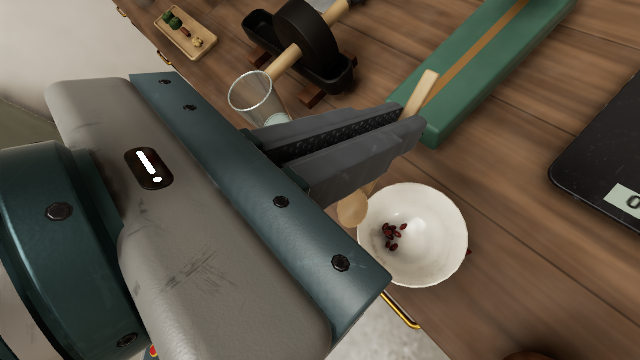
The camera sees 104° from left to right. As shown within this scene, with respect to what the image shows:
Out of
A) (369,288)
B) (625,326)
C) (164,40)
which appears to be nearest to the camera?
(369,288)

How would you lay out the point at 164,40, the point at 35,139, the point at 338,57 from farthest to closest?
1. the point at 35,139
2. the point at 164,40
3. the point at 338,57

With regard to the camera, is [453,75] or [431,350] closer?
[453,75]

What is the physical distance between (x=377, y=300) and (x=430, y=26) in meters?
0.993

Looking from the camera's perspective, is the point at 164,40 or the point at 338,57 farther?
the point at 164,40

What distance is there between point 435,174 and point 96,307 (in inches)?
13.99

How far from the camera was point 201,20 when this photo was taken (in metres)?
0.651

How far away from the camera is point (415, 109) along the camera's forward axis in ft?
0.580

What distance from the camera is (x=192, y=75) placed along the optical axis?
0.576 m

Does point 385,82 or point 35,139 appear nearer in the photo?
point 385,82

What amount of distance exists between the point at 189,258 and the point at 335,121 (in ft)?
0.347

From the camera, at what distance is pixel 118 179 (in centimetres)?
6.5

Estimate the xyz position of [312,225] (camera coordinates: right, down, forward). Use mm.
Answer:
(-2, 12, 69)

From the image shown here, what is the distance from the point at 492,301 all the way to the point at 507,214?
0.101 meters

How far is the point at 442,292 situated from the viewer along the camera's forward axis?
0.291 meters

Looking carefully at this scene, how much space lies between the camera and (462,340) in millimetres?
271

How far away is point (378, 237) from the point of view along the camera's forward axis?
0.319 metres

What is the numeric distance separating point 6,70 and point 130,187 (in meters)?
1.831

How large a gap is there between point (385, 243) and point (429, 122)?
16.2 cm

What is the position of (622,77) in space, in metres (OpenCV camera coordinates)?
(0.383, -0.130, 0.321)

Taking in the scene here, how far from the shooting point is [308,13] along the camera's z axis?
13.34 inches

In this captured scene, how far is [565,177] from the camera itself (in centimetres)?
28.3

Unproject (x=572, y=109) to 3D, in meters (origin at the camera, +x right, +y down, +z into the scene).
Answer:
(0.322, -0.090, 0.324)
